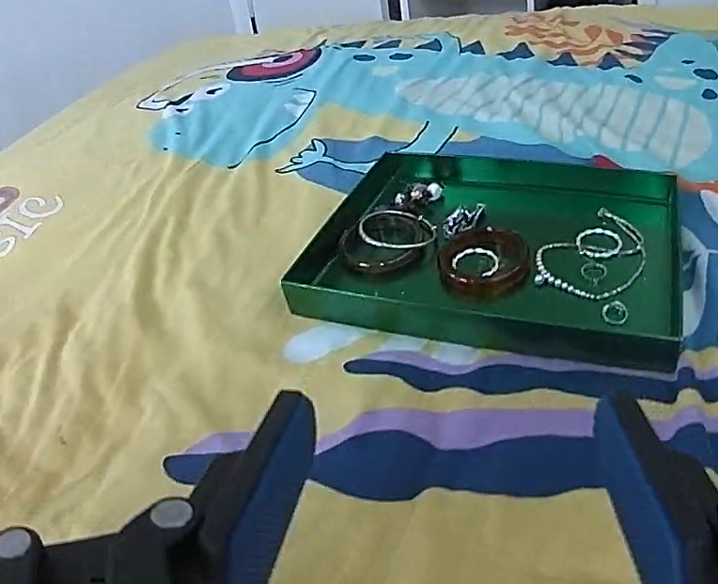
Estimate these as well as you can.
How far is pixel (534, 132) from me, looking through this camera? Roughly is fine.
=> 62 centimetres
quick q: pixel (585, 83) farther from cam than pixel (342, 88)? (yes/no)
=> No
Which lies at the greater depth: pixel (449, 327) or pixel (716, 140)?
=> Pixel (716, 140)
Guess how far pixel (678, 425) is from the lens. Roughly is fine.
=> 30 centimetres
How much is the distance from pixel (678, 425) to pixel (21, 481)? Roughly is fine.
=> 47 centimetres
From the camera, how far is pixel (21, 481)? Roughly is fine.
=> 38 centimetres
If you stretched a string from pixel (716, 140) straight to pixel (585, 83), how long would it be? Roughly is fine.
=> 23 centimetres
